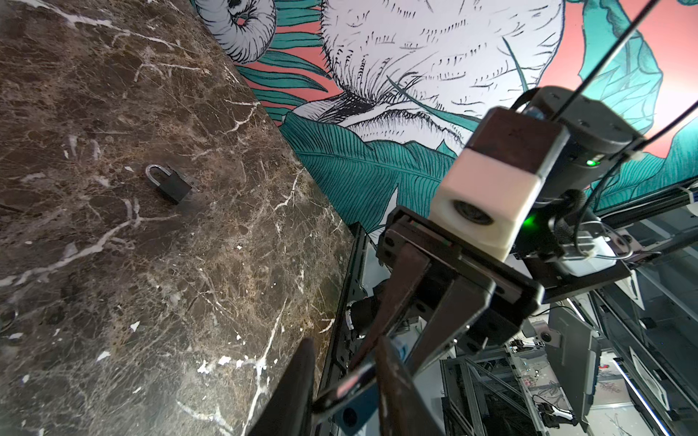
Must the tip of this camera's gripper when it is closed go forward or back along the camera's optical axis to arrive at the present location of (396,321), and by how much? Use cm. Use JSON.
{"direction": "forward", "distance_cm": 4.6}

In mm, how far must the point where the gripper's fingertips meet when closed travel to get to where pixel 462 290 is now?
83

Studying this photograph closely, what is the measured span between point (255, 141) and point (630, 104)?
78.0 cm

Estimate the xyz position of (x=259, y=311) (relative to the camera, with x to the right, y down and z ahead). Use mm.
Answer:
(-117, 135, 349)

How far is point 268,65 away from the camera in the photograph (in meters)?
0.612

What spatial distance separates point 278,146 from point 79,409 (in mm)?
478

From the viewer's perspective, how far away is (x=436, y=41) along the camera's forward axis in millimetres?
522

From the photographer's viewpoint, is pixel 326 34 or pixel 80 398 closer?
pixel 80 398

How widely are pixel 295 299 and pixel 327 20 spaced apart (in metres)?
0.554

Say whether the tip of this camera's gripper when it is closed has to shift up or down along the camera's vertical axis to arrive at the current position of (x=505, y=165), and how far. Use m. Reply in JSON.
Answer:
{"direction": "up", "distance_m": 0.067}

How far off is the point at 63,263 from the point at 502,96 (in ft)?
2.416

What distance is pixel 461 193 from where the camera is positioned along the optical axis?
9.7cm

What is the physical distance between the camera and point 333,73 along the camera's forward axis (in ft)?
1.942

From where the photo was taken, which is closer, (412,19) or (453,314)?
(453,314)

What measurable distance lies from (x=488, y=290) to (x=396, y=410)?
0.342ft

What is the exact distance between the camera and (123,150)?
0.939 ft

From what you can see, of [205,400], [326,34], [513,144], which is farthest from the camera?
[326,34]

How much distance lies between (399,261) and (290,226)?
35.7cm

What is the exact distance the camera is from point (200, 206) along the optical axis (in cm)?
34.1

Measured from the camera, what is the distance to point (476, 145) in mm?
100

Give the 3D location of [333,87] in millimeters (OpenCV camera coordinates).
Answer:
(-21, -284, 605)

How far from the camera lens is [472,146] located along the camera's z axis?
3.97 inches

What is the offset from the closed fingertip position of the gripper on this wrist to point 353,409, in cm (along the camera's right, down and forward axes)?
(0.7, 4.1, 2.7)

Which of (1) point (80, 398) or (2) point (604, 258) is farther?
(2) point (604, 258)

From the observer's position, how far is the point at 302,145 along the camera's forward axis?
0.687 meters

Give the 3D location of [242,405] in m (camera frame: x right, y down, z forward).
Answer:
(-0.113, 0.209, 0.280)

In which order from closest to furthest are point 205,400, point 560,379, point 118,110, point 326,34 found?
point 205,400 → point 118,110 → point 326,34 → point 560,379
